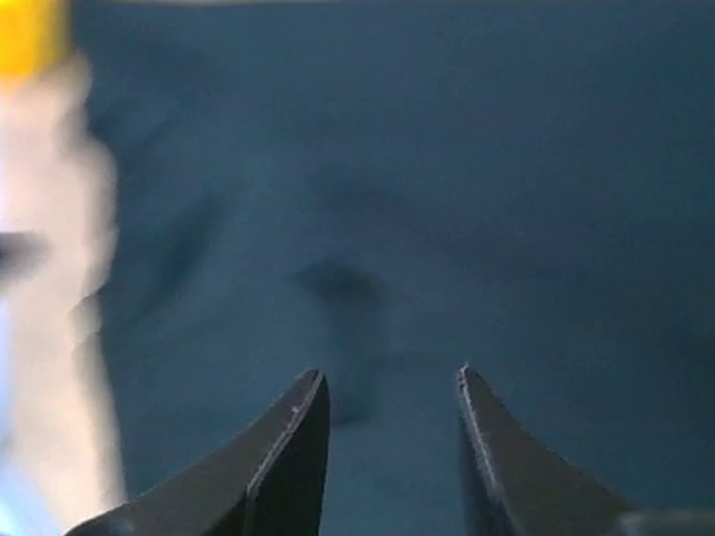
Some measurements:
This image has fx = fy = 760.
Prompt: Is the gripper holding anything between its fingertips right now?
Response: No, there is nothing visibly held between its fingertips.

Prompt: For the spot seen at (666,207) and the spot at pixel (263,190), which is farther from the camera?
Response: the spot at pixel (263,190)

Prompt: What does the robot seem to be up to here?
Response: It seems to be handling or about to handle a dark piece of fabric, though the exact task isn't clear.

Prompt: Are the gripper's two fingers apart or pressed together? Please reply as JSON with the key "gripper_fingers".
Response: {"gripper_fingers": "apart"}

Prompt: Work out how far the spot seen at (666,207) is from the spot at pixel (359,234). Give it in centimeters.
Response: 12.0 centimeters

